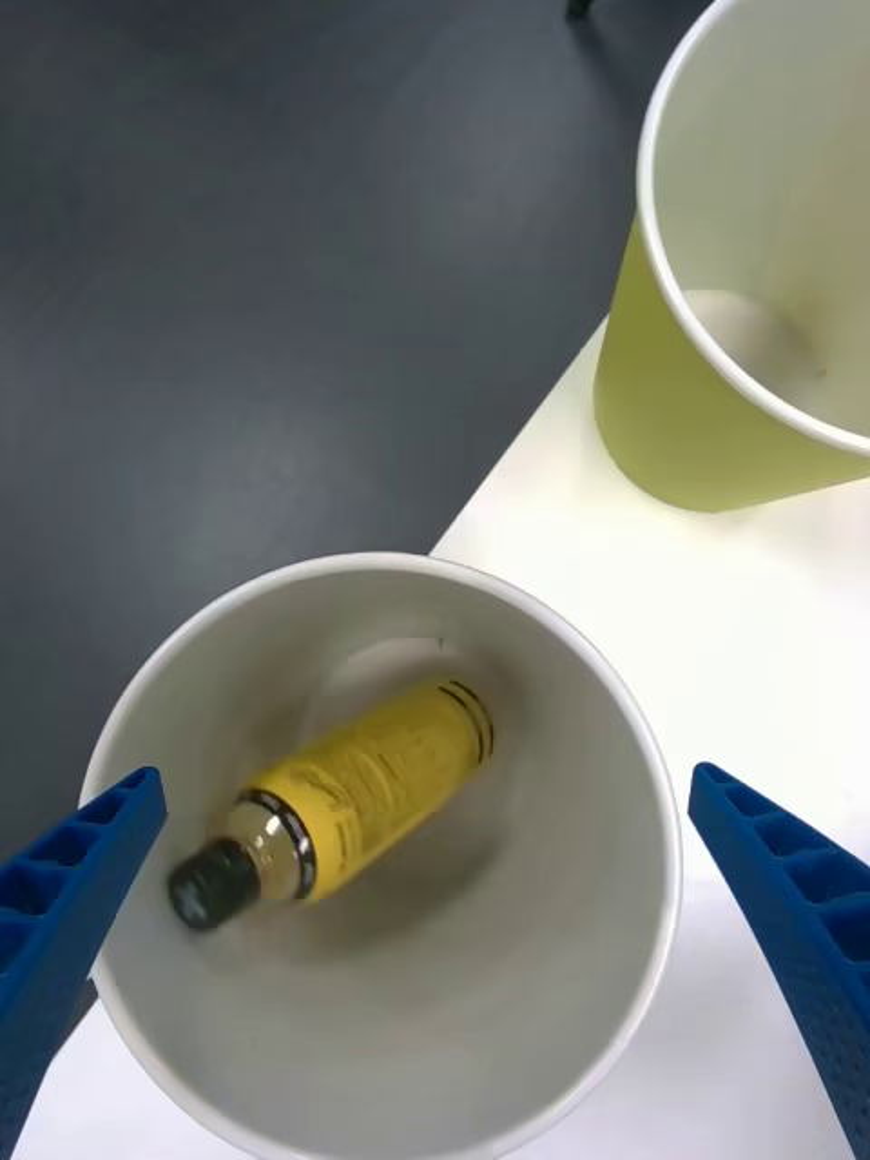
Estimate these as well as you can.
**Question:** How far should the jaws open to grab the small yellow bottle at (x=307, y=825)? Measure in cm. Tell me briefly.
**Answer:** Around 6.3 cm across.

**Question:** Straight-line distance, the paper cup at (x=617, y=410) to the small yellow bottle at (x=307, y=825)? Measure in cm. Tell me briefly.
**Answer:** ~27.9 cm

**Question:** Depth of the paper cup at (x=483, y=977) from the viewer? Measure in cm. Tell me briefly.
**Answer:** Estimated at 32.3 cm.

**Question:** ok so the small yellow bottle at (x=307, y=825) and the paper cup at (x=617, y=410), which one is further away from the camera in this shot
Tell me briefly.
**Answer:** I think the paper cup.

